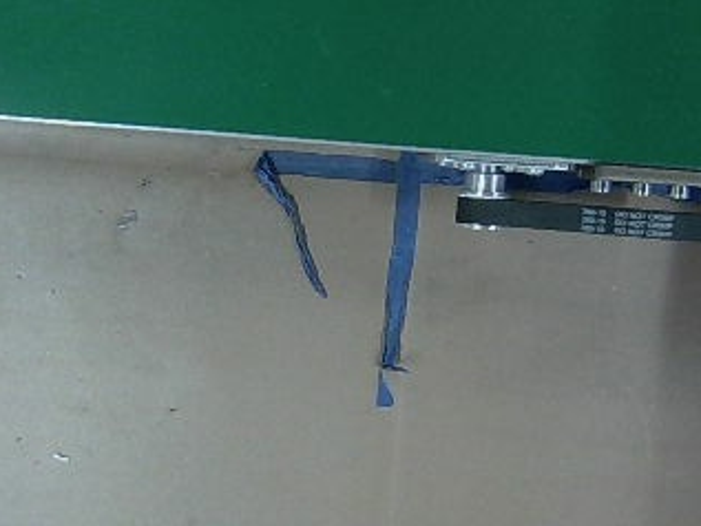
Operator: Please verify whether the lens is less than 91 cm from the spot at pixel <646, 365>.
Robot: yes
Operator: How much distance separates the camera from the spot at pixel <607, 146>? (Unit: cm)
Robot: I'd estimate 36.9 cm.
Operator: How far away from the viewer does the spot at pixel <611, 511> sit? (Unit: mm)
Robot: About 454 mm.
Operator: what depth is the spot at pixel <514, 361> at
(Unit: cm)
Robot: Maybe 44.5 cm.
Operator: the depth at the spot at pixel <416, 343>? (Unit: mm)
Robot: Close to 443 mm.
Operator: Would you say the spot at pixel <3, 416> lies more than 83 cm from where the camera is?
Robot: no
